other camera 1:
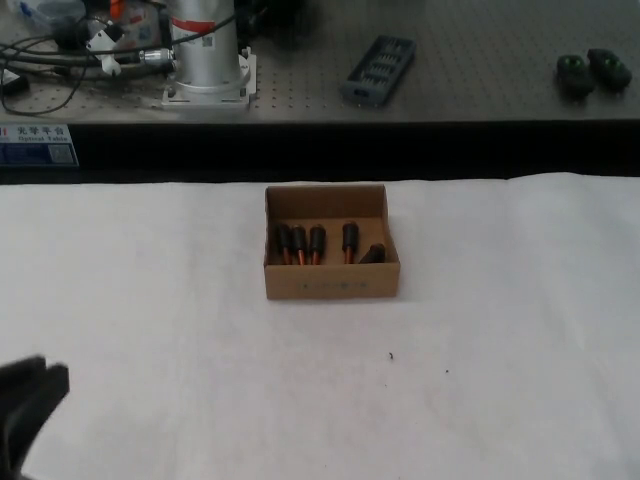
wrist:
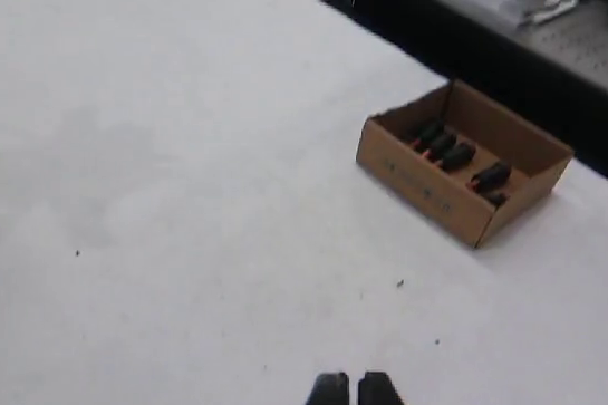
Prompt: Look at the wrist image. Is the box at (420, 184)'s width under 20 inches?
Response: Yes.

